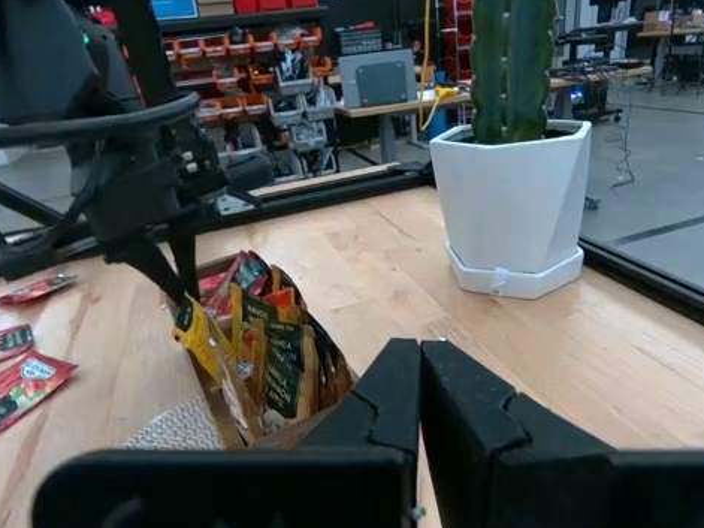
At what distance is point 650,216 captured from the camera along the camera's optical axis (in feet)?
8.986

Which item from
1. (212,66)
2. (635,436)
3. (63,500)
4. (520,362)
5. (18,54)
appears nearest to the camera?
(63,500)

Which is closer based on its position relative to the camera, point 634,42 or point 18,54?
point 18,54

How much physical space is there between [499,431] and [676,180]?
3934 millimetres

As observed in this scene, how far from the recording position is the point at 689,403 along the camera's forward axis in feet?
0.983

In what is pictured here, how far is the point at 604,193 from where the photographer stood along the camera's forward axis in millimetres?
3163

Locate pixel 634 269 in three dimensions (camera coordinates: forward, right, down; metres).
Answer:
(0.429, 0.257, 0.005)

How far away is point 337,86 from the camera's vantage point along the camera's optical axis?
225.1cm

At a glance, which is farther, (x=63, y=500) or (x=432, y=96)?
(x=432, y=96)

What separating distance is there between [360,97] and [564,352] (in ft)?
6.492

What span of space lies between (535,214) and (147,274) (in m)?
0.310

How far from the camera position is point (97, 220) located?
0.945 feet

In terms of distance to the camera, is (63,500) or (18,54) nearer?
(63,500)

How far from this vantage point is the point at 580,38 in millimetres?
3998

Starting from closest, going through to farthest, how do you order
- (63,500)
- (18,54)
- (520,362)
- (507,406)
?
1. (63,500)
2. (507,406)
3. (18,54)
4. (520,362)

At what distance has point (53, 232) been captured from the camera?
1.001 ft

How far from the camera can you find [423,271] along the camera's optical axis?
0.514 metres

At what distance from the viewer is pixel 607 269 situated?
45.5 cm

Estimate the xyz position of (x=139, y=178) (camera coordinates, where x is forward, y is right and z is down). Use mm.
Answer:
(284, -122, -49)

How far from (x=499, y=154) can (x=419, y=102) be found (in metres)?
1.959

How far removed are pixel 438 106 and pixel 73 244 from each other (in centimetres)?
216.4

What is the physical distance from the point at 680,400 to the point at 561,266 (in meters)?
0.160

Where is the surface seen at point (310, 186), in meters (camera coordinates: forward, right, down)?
(0.809, -0.069, -0.129)
